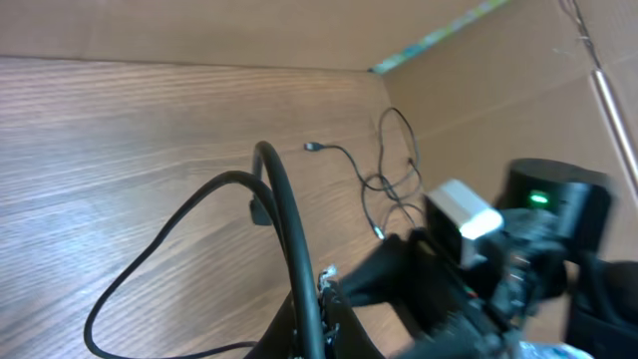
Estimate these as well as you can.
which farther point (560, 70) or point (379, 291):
point (560, 70)
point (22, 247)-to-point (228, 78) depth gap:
9 inches
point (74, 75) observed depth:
16 inches
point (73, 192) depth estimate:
14 inches
